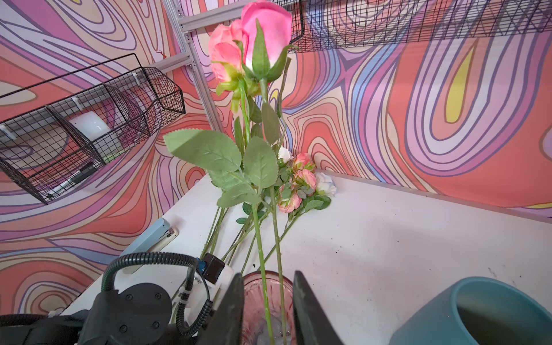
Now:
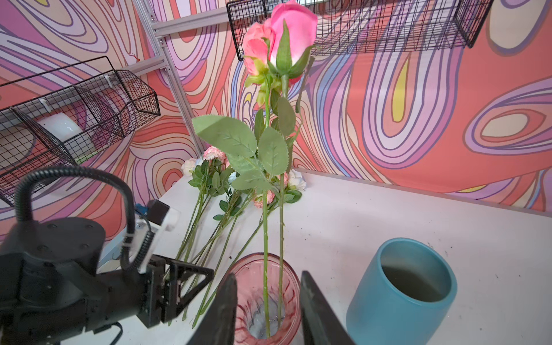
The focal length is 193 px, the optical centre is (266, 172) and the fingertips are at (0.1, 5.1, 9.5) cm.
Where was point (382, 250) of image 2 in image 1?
[458, 290]
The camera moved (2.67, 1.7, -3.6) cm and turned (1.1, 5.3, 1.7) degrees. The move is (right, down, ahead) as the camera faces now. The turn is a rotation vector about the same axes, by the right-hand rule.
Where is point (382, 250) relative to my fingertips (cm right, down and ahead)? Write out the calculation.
In image 1: (458, 290)
Lens distortion: small
Corrected for the turn = (458, 290) rotated by (-1.1, -5.3, -1.7) degrees = (430, 280)
Parallax in x = 430 - 382 = 48 px
Pixels from centre = 430 - 266 = 164 px
Depth = (focal length · move right - pixels from centre · move ahead) / parallax = (193 · 2.67 - 164 · (-3.6)) / 48 = (515.31 - (-590.4)) / 48 = 1105.71 / 48 = 23.0 cm
Right of the camera ≈ 13.9 cm
Down from the camera ≈ 8.7 cm
From the fingertips = (right, down, depth) - fingertips = (13.9, 8.7, 23.0) - (0.1, 5.1, 9.5) = (13.8, 3.6, 13.5) cm
If I closed now, would that point be between the fingertips? no
